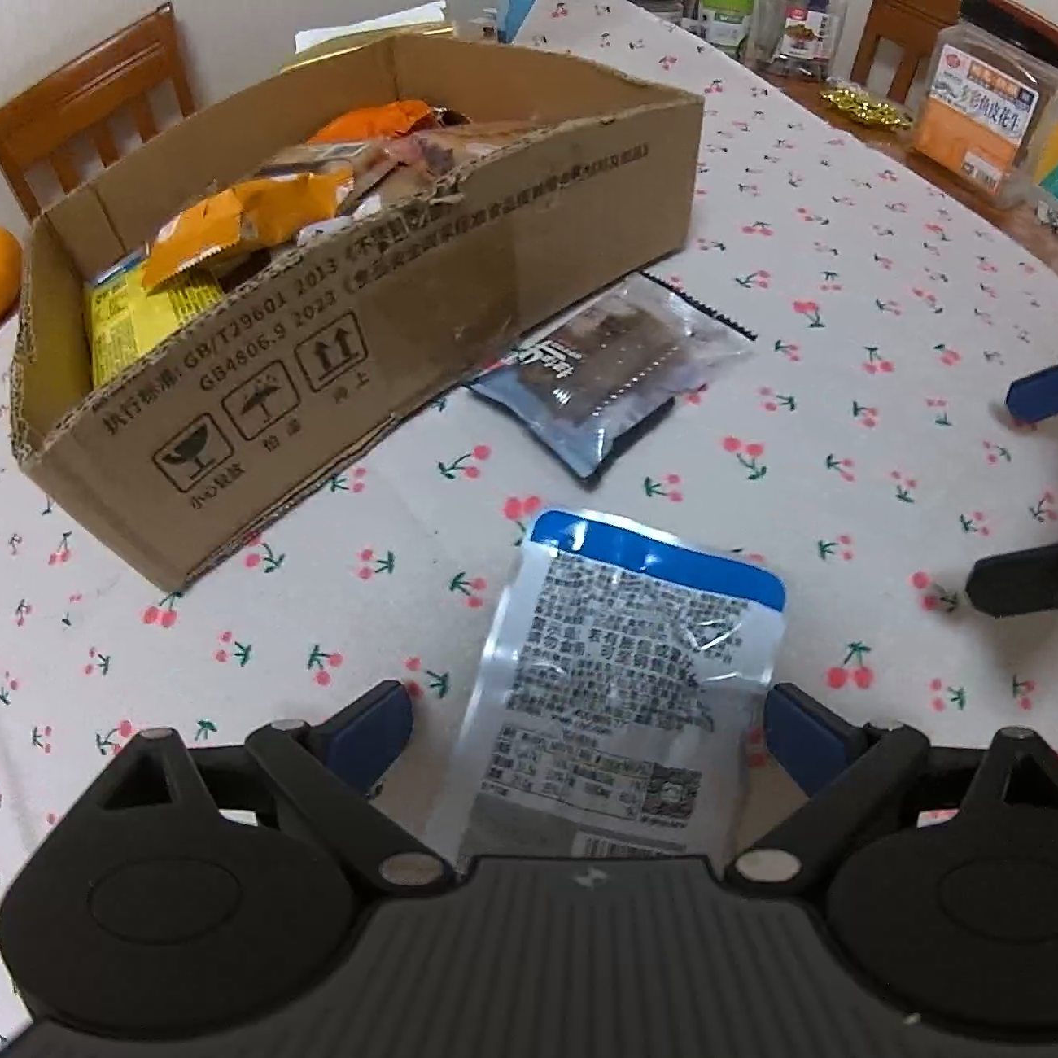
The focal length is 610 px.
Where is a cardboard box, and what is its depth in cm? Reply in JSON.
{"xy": [291, 376], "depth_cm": 14.7}
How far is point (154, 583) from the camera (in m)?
0.154
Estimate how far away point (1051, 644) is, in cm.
16.1
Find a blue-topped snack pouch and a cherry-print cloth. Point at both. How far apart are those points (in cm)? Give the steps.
Blue-topped snack pouch: pixel (626, 670), depth ≈ 15.5 cm
Cherry-print cloth: pixel (856, 456), depth ≈ 19.5 cm
Offset in the image plane ≈ 10.5 cm
Depth offset = 19.5 - 15.5 = 4.0 cm
Total distance = sqrt(offset in the image plane^2 + depth offset^2) = sqrt(10.5^2 + 4.0^2) = 11.2 cm
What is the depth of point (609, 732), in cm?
14.9
